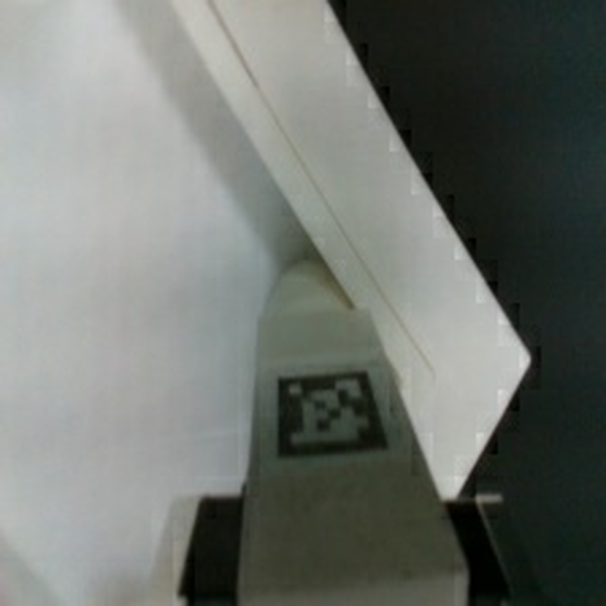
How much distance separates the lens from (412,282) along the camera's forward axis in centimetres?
11.8

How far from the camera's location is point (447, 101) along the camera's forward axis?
0.14m

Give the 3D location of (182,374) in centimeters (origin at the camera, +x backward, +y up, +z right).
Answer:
(-14.7, -1.5, -4.3)

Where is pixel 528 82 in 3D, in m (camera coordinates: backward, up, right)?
(-0.137, 0.039, 0.071)

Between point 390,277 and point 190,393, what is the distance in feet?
0.24

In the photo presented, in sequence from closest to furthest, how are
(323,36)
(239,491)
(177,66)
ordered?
(323,36), (177,66), (239,491)

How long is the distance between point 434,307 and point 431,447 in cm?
2.4

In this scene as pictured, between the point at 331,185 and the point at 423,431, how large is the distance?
1.93 inches

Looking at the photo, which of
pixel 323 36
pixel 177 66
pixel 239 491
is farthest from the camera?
pixel 239 491

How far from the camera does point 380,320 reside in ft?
0.39

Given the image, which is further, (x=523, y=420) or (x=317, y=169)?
(x=523, y=420)

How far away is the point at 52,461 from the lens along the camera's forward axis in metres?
0.15

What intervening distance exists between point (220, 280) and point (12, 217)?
0.07 metres

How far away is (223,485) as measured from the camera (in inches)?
6.00

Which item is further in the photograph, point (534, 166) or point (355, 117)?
point (534, 166)

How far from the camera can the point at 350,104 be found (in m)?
0.11

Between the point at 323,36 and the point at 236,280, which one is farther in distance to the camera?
the point at 236,280

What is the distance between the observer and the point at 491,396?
124mm

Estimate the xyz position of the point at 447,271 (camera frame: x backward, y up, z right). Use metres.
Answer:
(-0.118, 0.004, 0.039)

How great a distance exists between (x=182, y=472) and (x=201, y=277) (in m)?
0.04

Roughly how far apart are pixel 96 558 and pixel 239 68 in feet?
0.38

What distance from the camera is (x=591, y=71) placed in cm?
13.8

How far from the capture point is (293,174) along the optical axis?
0.371 feet
